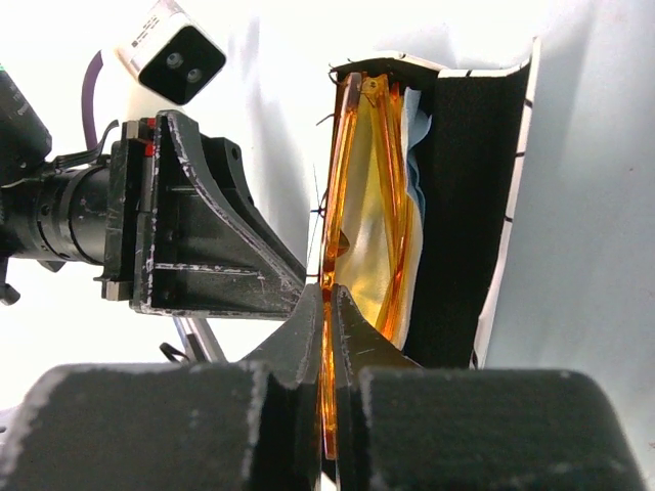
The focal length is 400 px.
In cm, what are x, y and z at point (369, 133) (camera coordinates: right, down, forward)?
(1.3, -4.1, 14.2)

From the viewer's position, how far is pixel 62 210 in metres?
0.216

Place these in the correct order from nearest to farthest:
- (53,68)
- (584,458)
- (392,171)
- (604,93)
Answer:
(584,458) < (604,93) < (392,171) < (53,68)

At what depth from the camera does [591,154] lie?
0.323ft

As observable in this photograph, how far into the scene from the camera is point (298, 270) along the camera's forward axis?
0.199m

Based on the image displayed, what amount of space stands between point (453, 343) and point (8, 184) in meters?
0.244

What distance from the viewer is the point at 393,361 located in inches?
3.21

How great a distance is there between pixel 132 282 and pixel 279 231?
0.099 metres

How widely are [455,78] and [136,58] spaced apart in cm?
17.1

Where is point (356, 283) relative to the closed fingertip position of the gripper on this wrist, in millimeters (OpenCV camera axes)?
(11, -3, 10)

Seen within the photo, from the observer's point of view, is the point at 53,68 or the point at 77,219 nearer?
the point at 77,219

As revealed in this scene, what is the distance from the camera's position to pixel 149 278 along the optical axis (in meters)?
0.190

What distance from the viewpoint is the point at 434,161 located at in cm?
12.7

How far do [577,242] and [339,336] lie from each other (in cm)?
6.6

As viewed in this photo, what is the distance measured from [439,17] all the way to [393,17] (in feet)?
0.085

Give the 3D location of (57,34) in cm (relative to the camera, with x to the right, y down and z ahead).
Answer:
(-33.7, -26.3, 48.7)

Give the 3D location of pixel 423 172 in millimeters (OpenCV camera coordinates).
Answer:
(30, -25, 133)

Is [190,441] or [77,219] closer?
[190,441]

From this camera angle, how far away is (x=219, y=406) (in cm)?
3.2

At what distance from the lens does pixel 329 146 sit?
0.146 meters

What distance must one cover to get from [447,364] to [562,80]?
0.091 meters

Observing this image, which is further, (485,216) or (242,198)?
(242,198)

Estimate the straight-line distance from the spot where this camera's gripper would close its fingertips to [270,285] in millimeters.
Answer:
52

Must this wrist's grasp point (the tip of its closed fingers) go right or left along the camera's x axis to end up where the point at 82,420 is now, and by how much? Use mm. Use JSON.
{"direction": "left", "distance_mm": 19}

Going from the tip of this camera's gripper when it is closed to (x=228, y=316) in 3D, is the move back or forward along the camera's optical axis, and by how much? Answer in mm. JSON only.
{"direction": "forward", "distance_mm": 43}

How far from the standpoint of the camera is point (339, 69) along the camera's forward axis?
0.134m

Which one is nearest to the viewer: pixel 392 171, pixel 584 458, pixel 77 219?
pixel 584 458
